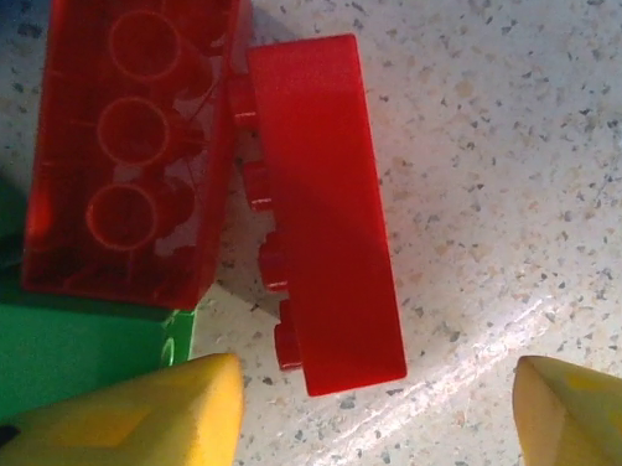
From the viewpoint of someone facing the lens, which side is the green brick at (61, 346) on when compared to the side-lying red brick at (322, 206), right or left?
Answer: Right.
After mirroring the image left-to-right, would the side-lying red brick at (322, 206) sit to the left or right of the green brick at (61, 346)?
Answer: Left.
